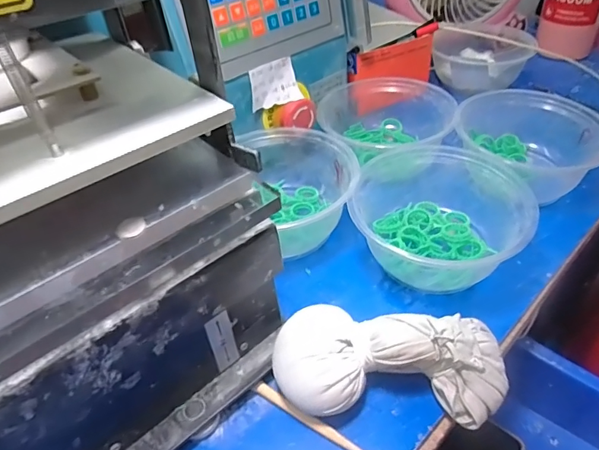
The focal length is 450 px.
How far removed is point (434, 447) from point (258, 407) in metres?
0.11

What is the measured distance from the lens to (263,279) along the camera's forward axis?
26.6 cm

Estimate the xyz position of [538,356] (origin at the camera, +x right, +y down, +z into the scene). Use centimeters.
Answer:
(19.7, 10.8, 35.4)

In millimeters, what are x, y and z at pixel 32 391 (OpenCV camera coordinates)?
(-108, 68, 197)

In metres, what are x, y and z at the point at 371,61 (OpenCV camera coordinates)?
(0.084, -0.186, 0.498)

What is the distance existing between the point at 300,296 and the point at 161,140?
0.626 ft

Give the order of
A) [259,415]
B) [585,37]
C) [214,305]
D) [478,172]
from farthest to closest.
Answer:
[585,37] > [478,172] > [259,415] > [214,305]

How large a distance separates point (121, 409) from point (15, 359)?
0.342ft

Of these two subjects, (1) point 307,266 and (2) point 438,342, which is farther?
(1) point 307,266

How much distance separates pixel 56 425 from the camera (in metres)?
0.22

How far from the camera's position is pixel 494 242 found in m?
0.34

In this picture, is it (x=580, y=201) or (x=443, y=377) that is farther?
(x=580, y=201)

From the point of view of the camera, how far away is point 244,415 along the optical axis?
286mm

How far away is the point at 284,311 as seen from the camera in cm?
33.8

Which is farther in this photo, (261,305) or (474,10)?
(474,10)

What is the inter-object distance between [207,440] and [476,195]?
27.2 centimetres

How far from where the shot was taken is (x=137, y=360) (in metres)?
0.23

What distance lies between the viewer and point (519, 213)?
321 mm

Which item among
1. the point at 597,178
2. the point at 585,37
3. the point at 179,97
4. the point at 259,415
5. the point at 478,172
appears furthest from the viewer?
the point at 585,37

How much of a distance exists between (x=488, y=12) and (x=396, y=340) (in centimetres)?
54.2

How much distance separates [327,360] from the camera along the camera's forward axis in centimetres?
26.3

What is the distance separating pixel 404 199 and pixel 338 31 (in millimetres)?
180

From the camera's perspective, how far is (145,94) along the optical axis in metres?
0.21
